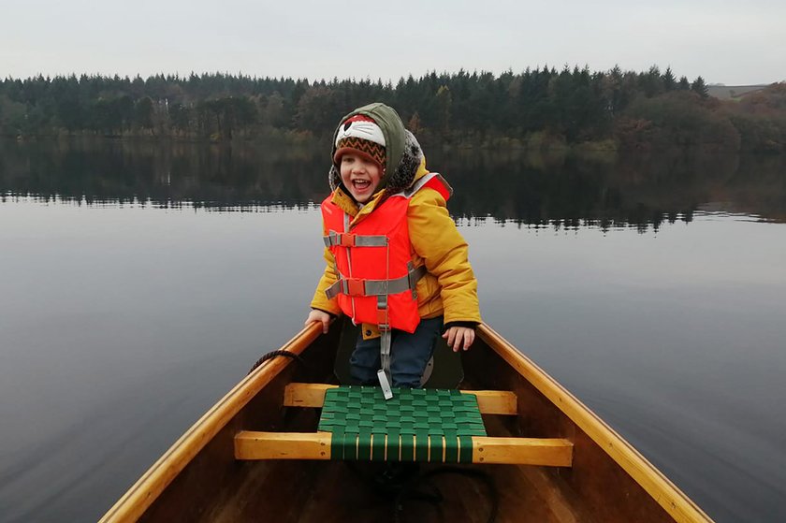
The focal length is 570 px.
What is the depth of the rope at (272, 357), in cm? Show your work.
Opposite edges: (248, 372), (305, 366)
Actual span ≈ 34.0 cm
Apparent span = √((305 - 248)² + (372 - 366)²) = 57 px
Distance from the camera = focal length · actual span / apparent span = 570 · 34.0 / 57 = 340.0 cm
